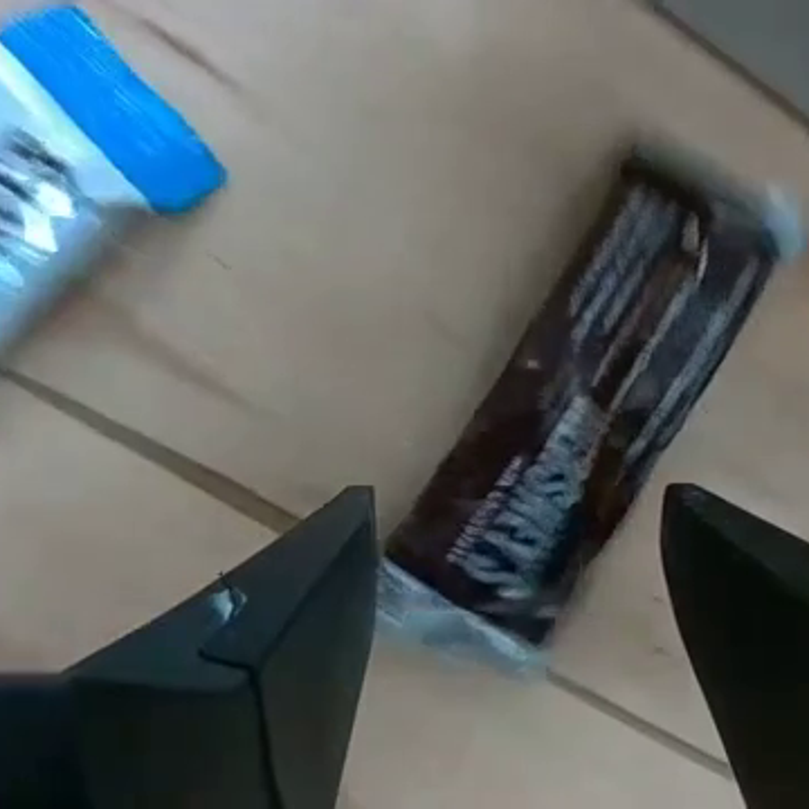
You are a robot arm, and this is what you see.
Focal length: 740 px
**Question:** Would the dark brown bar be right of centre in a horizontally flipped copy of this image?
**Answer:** no

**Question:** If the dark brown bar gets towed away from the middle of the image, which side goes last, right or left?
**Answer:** left

